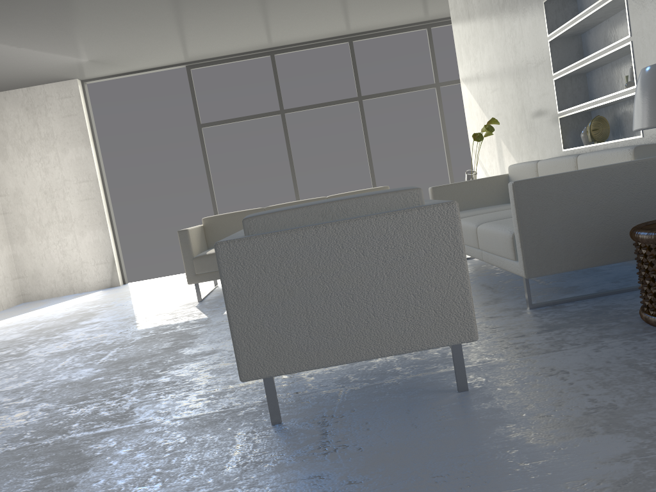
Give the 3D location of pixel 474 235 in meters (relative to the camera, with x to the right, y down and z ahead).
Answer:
(0.83, -0.06, 3.22)

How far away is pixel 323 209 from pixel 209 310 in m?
2.53

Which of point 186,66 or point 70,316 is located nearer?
point 70,316

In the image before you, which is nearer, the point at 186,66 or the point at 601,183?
the point at 601,183

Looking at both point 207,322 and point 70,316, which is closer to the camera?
point 207,322

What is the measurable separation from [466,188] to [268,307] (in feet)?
9.56

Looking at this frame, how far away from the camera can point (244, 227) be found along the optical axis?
176 cm

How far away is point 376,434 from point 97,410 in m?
1.23

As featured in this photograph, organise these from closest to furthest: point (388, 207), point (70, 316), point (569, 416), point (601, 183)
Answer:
1. point (569, 416)
2. point (388, 207)
3. point (601, 183)
4. point (70, 316)

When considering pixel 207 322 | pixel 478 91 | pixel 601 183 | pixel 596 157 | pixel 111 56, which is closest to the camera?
pixel 601 183

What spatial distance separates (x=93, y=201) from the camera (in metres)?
6.80

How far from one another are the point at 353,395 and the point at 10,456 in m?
1.16

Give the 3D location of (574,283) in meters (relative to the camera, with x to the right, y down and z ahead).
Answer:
(1.29, 0.20, 2.96)

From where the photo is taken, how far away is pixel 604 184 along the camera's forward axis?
251cm

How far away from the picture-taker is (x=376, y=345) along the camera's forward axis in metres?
1.74

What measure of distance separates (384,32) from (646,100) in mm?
5313

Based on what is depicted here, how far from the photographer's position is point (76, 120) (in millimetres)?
6715

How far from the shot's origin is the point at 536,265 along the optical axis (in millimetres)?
2531

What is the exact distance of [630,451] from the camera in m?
1.27

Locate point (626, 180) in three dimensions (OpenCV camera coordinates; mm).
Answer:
(1315, -287, 2505)

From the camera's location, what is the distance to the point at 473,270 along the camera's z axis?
3832mm

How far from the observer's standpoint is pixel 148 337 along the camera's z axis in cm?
349

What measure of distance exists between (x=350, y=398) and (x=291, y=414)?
0.20 m
